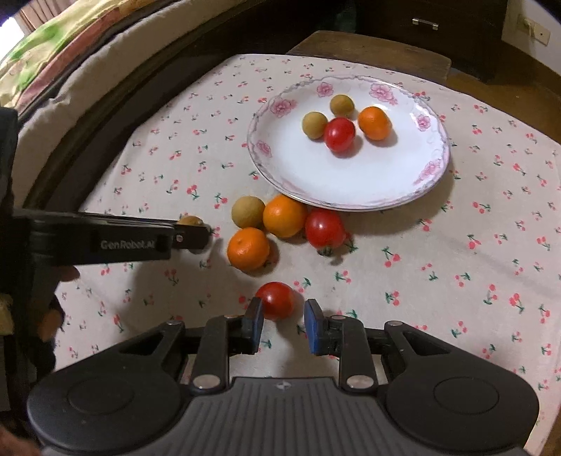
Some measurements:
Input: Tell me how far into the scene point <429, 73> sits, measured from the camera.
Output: about 11.9 inches
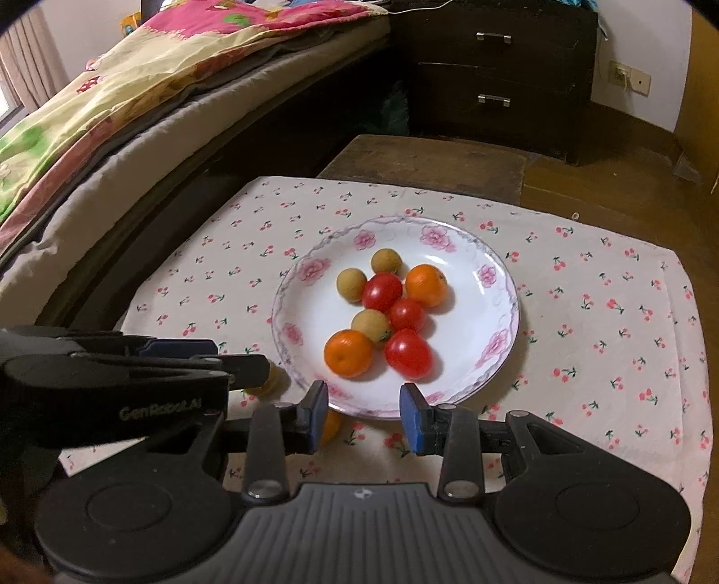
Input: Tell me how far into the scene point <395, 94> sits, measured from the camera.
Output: about 32.3 inches
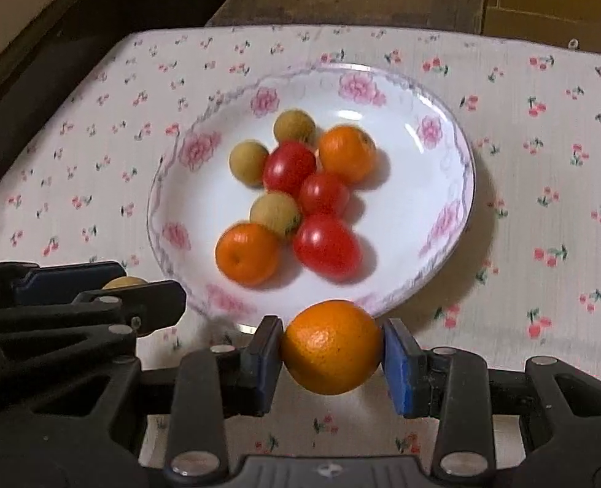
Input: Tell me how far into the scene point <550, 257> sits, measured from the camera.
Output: about 8.9 inches
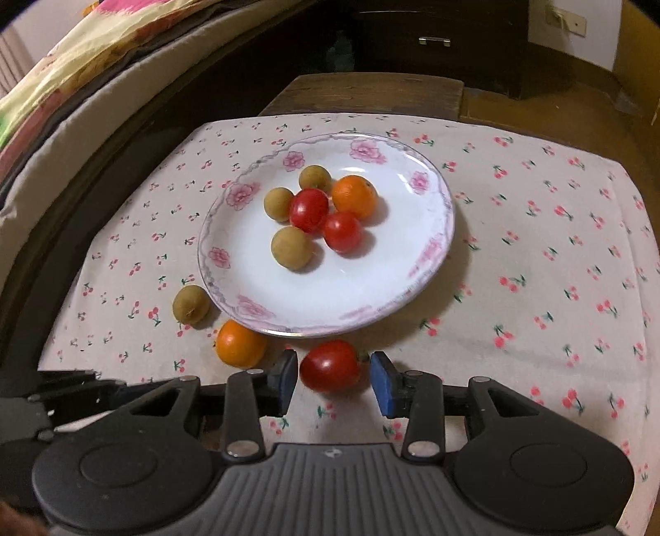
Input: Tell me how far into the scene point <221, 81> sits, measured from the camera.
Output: about 17.2 inches
